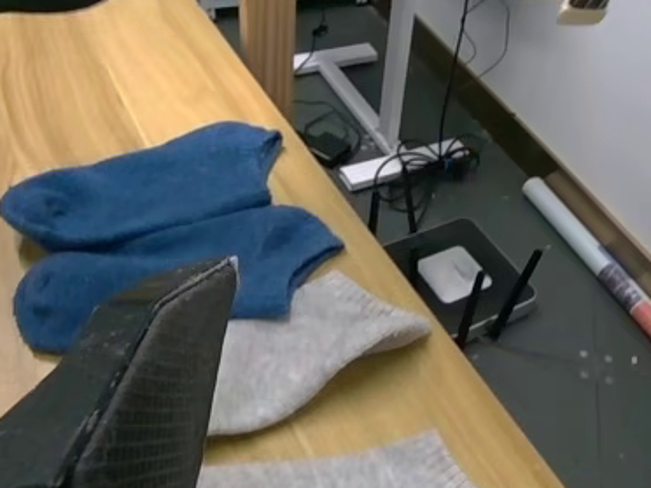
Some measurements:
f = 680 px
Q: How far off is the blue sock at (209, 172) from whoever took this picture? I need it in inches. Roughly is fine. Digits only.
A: 19
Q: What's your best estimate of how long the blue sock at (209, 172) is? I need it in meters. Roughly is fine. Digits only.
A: 0.18
